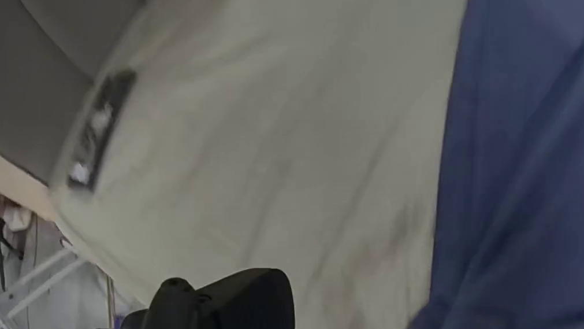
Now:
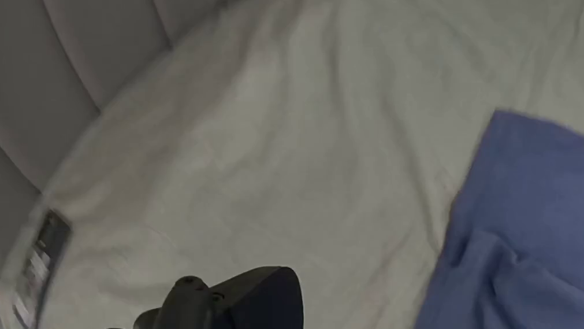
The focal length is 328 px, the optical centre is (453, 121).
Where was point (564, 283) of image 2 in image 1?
out of view
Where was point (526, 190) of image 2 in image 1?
out of view
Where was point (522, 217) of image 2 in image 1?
out of view
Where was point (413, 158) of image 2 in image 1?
out of view
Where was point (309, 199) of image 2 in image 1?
out of view
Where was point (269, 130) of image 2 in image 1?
out of view
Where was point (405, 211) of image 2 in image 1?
out of view
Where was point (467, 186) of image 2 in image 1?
out of view
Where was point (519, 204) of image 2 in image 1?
out of view
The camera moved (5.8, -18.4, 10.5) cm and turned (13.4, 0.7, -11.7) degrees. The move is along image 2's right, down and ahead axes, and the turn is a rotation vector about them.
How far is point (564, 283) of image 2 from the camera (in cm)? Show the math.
Same point in image 1: out of view, so can't triangulate
Estimated depth ≈ 22.8 cm
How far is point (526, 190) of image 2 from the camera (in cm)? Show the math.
Same point in image 1: out of view, so can't triangulate
Estimated depth ≈ 28.6 cm
